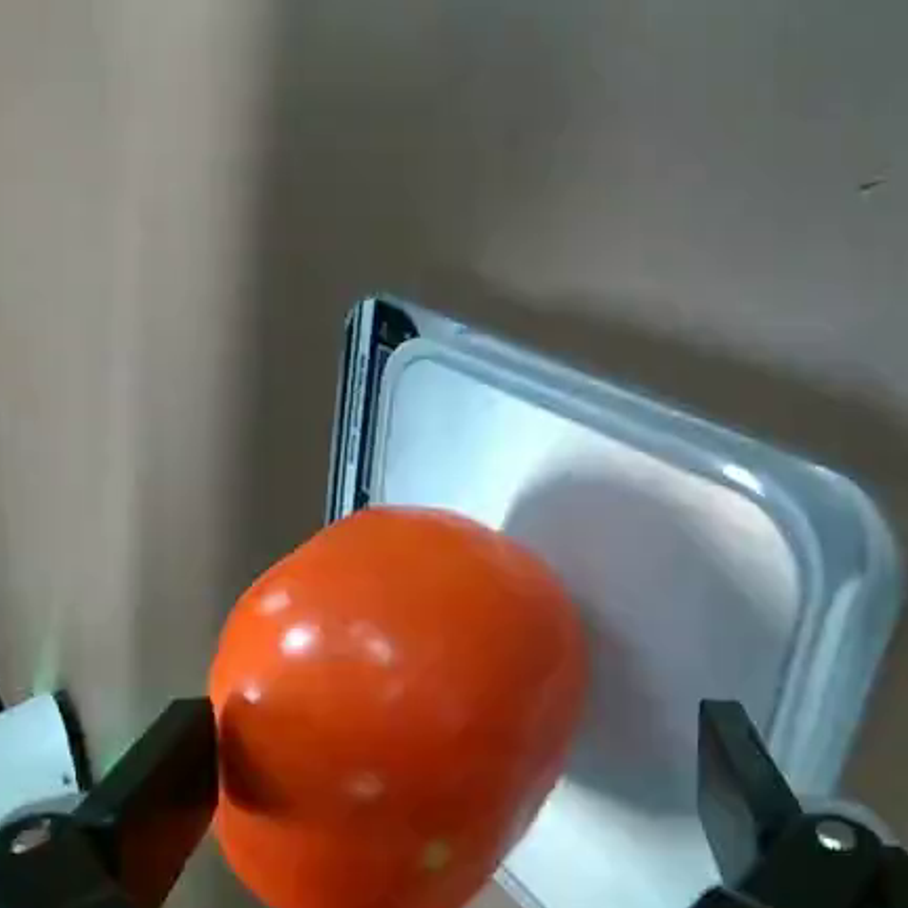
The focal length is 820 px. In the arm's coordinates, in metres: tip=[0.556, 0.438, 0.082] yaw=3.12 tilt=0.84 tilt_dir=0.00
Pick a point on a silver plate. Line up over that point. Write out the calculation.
Silver plate: at (642, 587)
Spot straight below the gripper: (462, 706)
Offset right in the image ≈ 0.006 m
Offset up in the image ≈ 0.014 m
Image right, in the arm's axes = (cos(yaw), sin(yaw)) = (cos(3.12), sin(3.12)) = (-1.000, 0.022)
Image up, in the arm's axes = (-sin(yaw), cos(yaw)) = (-0.022, -1.000)
Move = offset right × image right + offset up × image up = 0.006 × (-1.000, 0.022) + 0.014 × (-0.022, -1.000) = (-0.006, -0.014) m
Target = tip + move = (0.556, 0.438) + (-0.006, -0.014) = (0.550, 0.424) m
Distance to move = √((-0.006)² + (-0.014)²) = 0.015 m
Lined up before the move (within 0.02 m)? 0.015 < 0.02, so yes
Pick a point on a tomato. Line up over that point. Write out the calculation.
Tomato: at (402, 711)
Spot straight below the gripper: (462, 706)
Offset right in the image ≈ 0.006 m (measured parallel to the ground, though from here the point appears left of the landing spot)
Offset up in the image ≈ 0.007 m
Image right, in the arm's axes = (cos(yaw), sin(yaw)) = (cos(3.12), sin(3.12)) = (-1.000, 0.022)
Image up, in the arm's axes = (-sin(yaw), cos(yaw)) = (-0.022, -1.000)
Move = offset right × image right + offset up × image up = 0.006 × (-1.000, 0.022) + 0.007 × (-0.022, -1.000) = (-0.006, -0.007) m
Target = tip + move = (0.556, 0.438) + (-0.006, -0.007) = (0.550, 0.431) m
Distance to move = √((-0.006)² + (-0.007)²) = 0.009 m
Lined up before the move (within 0.02 m)? 0.009 < 0.02, so yes
